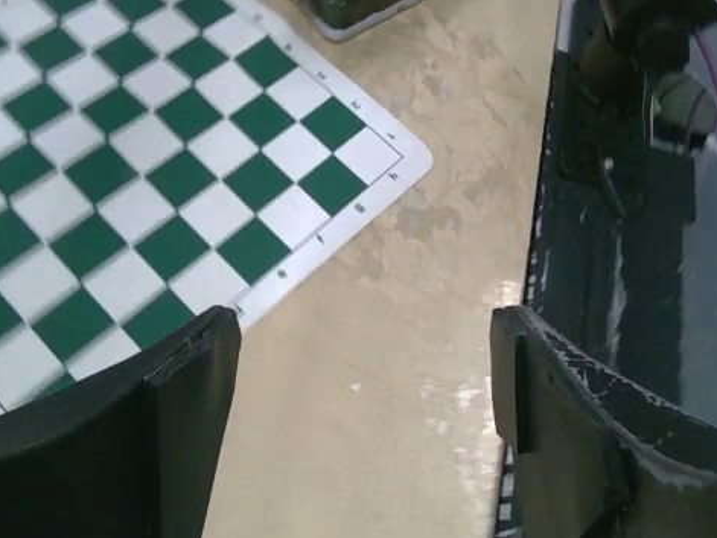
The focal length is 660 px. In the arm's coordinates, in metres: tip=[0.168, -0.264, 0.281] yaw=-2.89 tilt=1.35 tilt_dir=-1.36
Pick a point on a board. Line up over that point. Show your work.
Board: pixel (125, 159)
Where the gripper would land: (307, 481)
Gap right in the image ≈ -0.140 m
Gap up in the image ≈ 0.203 m
Image right, in the arm's axes = (cos(yaw), sin(yaw)) = (cos(-2.89), sin(-2.89)) = (-0.969, -0.249)
Image up, in the arm's axes = (-sin(yaw), cos(yaw)) = (0.249, -0.969)
Move = gap right × image right + gap up × image up = -0.140 × (-0.969, -0.249) + 0.203 × (0.249, -0.969) = (0.186, -0.162) m
New position = tip + move = (0.168, -0.264) + (0.186, -0.162) = (0.354, -0.426) m
Distance to move = √(0.186² + (-0.162)²) = 0.247 m
Lined up already (within 0.02 m)? 0.247 ≥ 0.02, so no
